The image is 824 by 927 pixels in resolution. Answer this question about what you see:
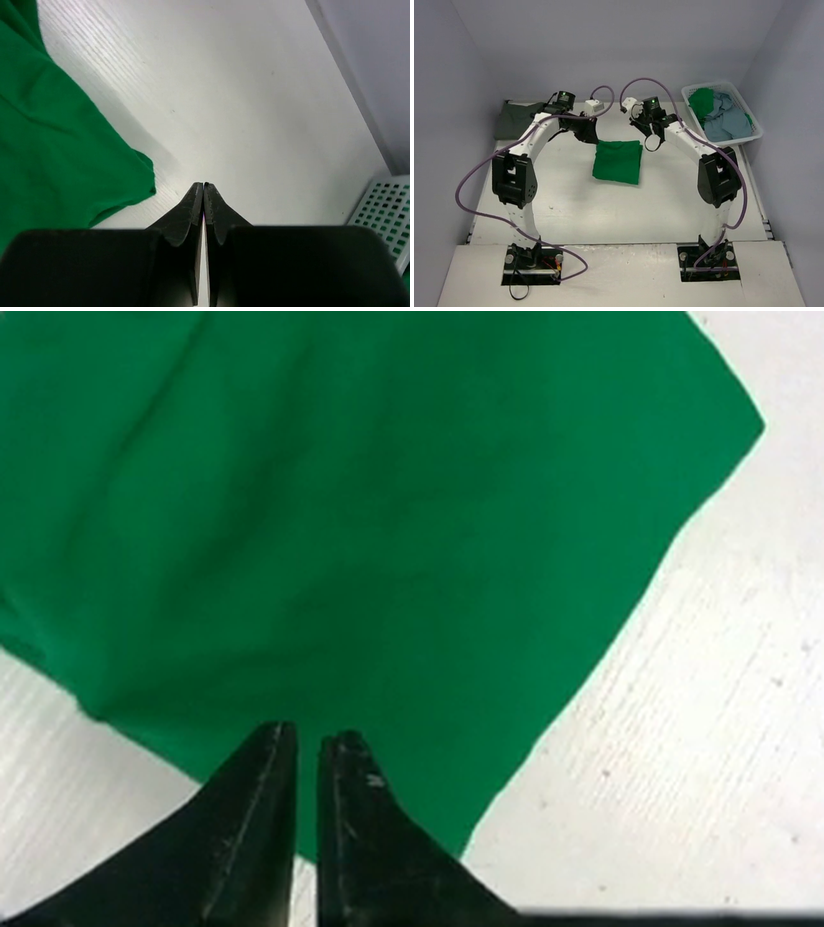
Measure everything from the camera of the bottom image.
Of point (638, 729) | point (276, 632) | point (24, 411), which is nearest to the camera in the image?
point (24, 411)

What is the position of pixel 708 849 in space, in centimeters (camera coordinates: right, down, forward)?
(10.4, 8.2, 35.9)

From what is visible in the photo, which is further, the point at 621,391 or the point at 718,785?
the point at 718,785

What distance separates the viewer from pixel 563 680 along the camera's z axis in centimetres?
26.8

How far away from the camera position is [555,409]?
0.873ft

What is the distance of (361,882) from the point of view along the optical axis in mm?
86

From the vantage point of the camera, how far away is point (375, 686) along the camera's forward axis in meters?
0.249

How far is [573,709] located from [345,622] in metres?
0.112

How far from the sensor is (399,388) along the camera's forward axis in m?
0.253

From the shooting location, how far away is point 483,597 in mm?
258

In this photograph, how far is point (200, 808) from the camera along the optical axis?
10.5cm

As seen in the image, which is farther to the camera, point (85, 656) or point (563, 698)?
point (563, 698)

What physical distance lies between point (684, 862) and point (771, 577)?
10.5 cm

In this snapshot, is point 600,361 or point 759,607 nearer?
point 600,361

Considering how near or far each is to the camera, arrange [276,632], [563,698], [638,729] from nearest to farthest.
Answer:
[276,632] → [563,698] → [638,729]

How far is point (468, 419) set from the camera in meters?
0.258

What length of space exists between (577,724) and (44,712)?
16.9 centimetres

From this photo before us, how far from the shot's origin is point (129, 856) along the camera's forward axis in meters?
0.092

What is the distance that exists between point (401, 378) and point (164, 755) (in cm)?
11.1

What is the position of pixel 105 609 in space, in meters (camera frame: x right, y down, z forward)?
(-0.072, -0.002, 0.229)

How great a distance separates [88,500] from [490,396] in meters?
0.105

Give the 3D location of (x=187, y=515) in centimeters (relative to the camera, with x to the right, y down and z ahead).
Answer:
(-5.4, -2.5, 23.7)

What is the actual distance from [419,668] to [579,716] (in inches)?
3.87
